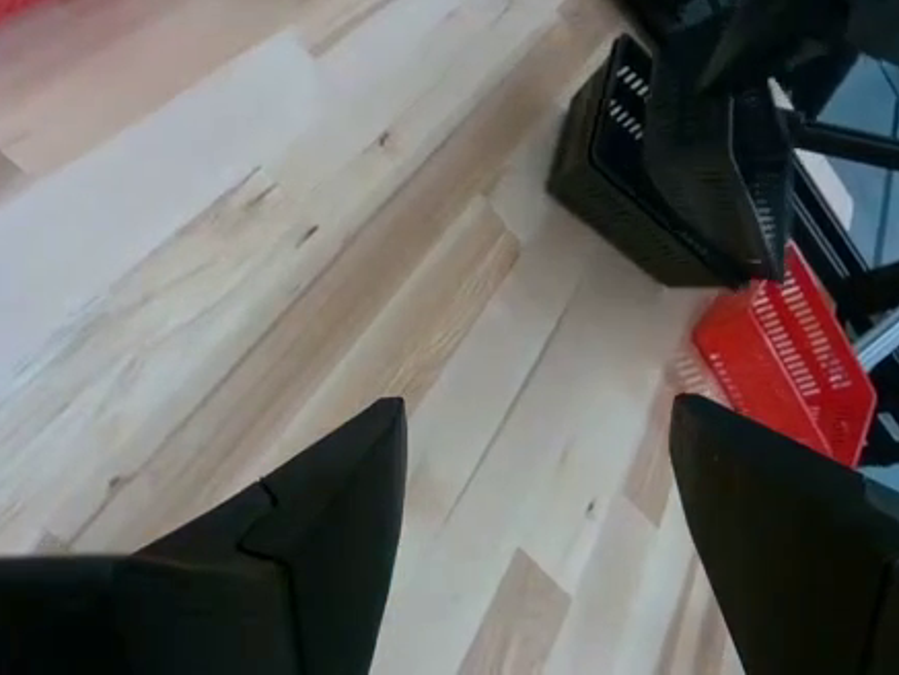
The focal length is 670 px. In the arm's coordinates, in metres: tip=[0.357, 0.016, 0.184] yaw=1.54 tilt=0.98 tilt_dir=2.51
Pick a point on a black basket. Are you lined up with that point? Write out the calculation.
Black basket: at (601, 188)
Where the gripper would land if it went straight down: (172, 520)
Gap right in the image ~ 0.204 m
Gap up in the image ~ 0.205 m
Image right, in the arm's axes = (cos(yaw), sin(yaw)) = (cos(1.54), sin(1.54)) = (0.031, 1.000)
Image up, in the arm's axes = (-sin(yaw), cos(yaw)) = (-1.000, 0.031)
Move = gap right * image right + gap up * image up = 0.204 * (0.031, 1.000) + 0.205 * (-1.000, 0.031) = (-0.199, 0.210) m
Goal = tip + move = (0.357, 0.016) + (-0.199, 0.210) = (0.158, 0.226) m
Length of the move = sqrt((-0.199)**2 + 0.210**2) = 0.289 m
Lined up (within 0.02 m)? 0.289 >= 0.02, so no
